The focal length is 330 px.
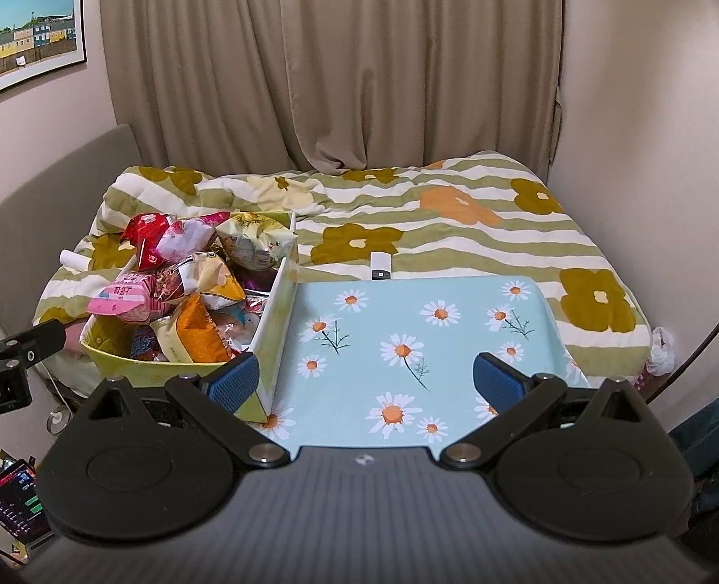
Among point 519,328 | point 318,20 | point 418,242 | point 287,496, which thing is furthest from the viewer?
point 318,20

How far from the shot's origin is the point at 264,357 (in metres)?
0.352

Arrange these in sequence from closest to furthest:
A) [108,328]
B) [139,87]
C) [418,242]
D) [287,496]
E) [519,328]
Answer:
[287,496]
[108,328]
[519,328]
[418,242]
[139,87]

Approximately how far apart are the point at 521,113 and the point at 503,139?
0.172 meters

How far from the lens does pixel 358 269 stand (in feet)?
2.908

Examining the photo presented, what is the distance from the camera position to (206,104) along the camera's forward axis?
1.329 metres

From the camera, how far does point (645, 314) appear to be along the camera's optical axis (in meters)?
0.826

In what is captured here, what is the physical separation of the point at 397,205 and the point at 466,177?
366 millimetres

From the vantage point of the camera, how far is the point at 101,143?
1.070 meters

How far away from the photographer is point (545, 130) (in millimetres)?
1330

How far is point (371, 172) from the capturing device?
4.666ft

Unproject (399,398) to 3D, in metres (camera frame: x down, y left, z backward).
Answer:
(0.153, -0.046, -0.406)

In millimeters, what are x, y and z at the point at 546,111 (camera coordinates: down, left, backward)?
(-791, -870, -1273)

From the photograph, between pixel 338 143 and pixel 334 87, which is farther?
pixel 338 143

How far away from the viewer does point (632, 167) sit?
84.3 cm

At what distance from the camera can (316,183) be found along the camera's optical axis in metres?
1.236

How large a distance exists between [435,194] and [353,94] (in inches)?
23.16

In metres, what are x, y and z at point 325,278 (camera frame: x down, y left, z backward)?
(0.001, 0.097, -0.848)

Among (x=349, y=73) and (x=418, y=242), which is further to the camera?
(x=349, y=73)

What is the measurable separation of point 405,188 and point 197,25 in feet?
4.049

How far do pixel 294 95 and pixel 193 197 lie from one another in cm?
58.7

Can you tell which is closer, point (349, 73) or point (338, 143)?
point (349, 73)

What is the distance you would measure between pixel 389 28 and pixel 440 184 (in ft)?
2.356
